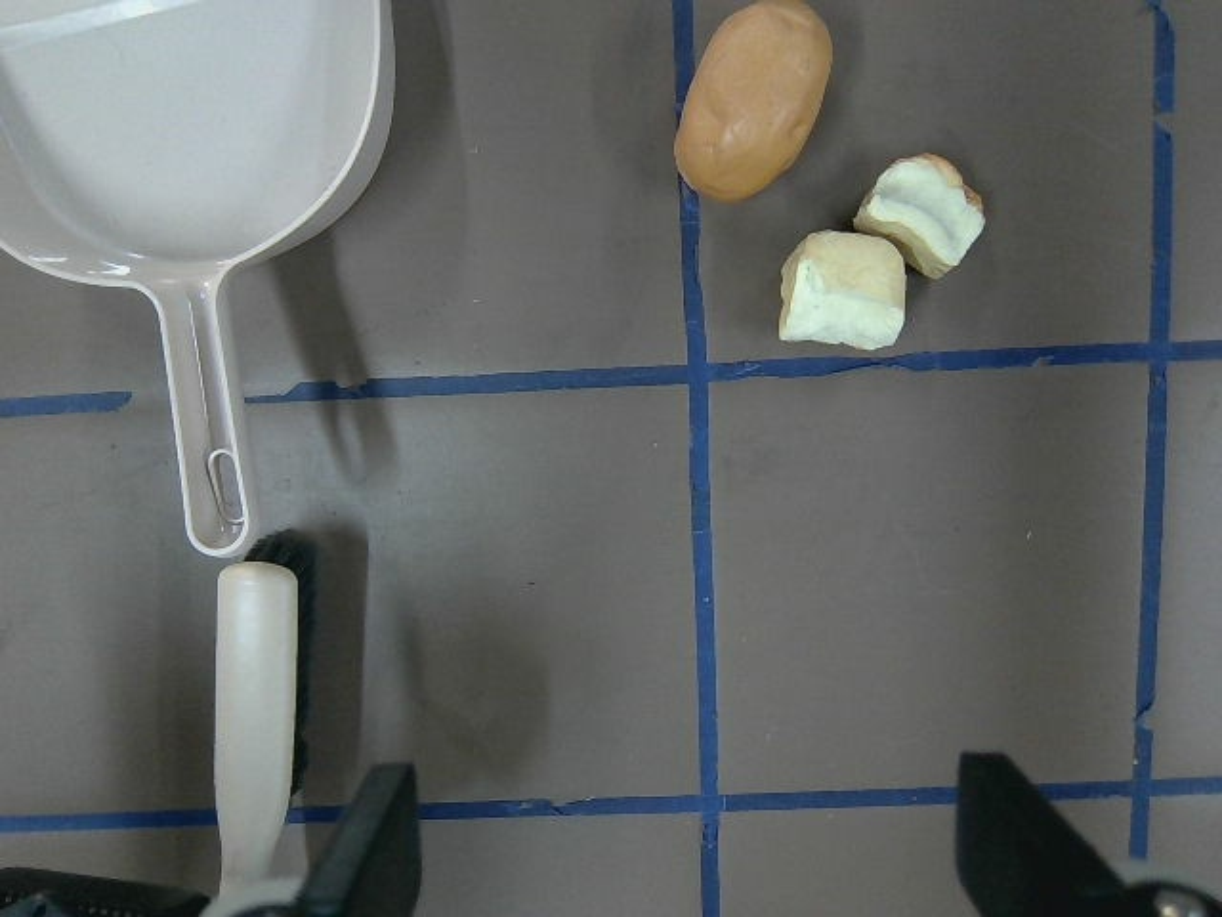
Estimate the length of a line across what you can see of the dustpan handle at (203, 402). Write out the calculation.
True size ≈ 12.7 cm
Endpoints: (184, 284), (229, 557)
Size in the image = √((229 − 184)² + (557 − 284)²) = 277 px
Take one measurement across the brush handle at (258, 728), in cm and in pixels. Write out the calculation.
True size ≈ 3.6 cm
Endpoints: (217, 728), (293, 729)
Size in the image = √((293 − 217)² + (729 − 728)²) = 76 px
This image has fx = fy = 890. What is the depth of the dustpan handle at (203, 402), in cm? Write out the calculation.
Distance from the camera = focal length × true size ÷ size in the image = 890 × 12.7 ÷ 277 = 40.8 cm
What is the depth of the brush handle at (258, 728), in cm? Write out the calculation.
Distance from the camera = focal length × true size ÷ size in the image = 890 × 3.6 ÷ 76 = 42.2 cm
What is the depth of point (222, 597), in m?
0.431
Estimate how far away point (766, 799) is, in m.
0.491
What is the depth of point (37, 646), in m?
0.493
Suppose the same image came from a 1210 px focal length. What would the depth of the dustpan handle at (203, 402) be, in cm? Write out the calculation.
Distance from the camera = focal length × true size ÷ size in the image = 1210 × 12.7 ÷ 277 = 55.5 cm
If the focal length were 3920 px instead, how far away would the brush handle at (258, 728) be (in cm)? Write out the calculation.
Distance from the camera = focal length × true size ÷ size in the image = 3920 × 3.6 ÷ 76 = 185.7 cm
